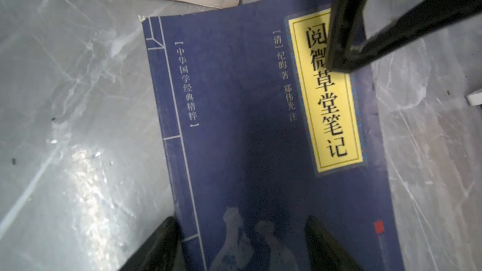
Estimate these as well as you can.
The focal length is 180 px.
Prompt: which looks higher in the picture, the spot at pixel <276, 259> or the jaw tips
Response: The jaw tips are higher in the picture.

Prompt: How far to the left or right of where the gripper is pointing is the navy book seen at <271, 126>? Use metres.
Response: 0.020 m to the right or so.

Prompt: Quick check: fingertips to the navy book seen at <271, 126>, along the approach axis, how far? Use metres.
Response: Close to 0.029 m.

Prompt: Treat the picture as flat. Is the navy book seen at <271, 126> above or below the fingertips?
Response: The navy book seen at <271, 126> appears above the fingertips in the picture.

